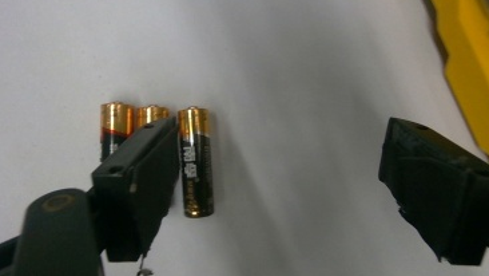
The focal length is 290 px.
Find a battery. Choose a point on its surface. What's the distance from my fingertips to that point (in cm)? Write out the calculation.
Where the fingertips would meet: pixel (273, 137), depth ≈ 11.2 cm
Battery: pixel (195, 152), depth ≈ 13.3 cm
Ahead = object depth - fingertip depth = 13.3 - 11.2 = 2.1 cm
Right of the fingertips ≈ -3.4 cm
Down from the fingertips ≈ 0.8 cm
Distance = √(ahead² + right² + down²) = √(2.1² + (-3.4)² + 0.8²) = 4.1 cm
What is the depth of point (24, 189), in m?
0.131
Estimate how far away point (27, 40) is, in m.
0.134
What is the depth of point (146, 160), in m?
0.075
